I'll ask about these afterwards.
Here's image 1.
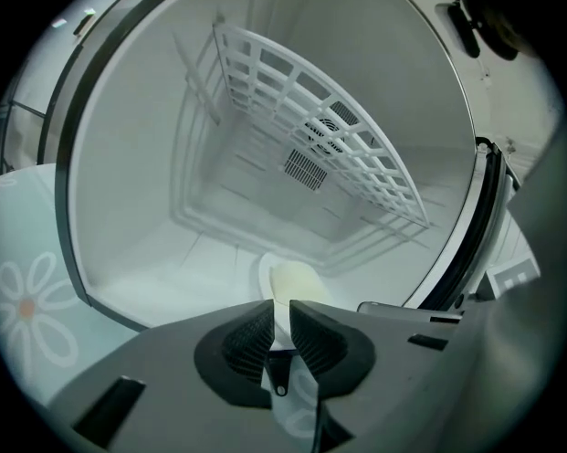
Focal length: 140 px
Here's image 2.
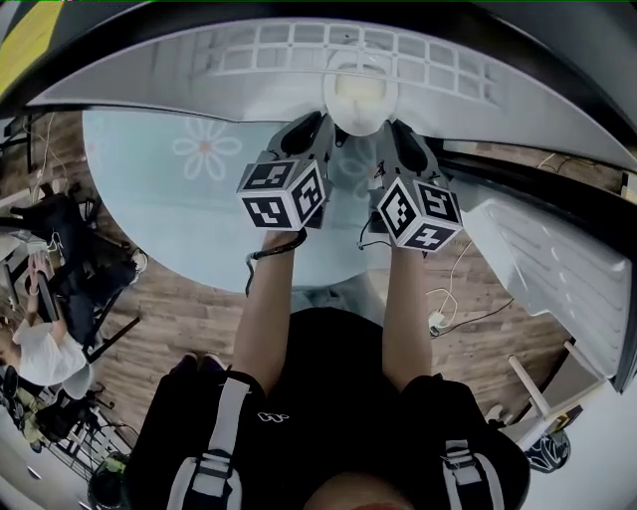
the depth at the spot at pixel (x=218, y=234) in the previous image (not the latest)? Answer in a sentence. It's 21.2 cm away.
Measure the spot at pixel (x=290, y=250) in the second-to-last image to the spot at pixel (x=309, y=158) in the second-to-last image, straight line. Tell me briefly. Around 19.8 cm, point to point.
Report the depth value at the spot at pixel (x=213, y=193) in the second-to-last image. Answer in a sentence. It's 22.5 cm away.
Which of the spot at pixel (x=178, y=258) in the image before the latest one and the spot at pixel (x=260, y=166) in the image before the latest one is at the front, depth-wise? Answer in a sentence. The spot at pixel (x=178, y=258) in the image before the latest one is the nearer one.
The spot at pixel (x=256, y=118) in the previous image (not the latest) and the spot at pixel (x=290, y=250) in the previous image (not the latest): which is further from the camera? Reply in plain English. Probably the spot at pixel (x=290, y=250) in the previous image (not the latest).
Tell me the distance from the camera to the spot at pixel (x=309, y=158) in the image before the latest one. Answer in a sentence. It's 24.7 cm away.
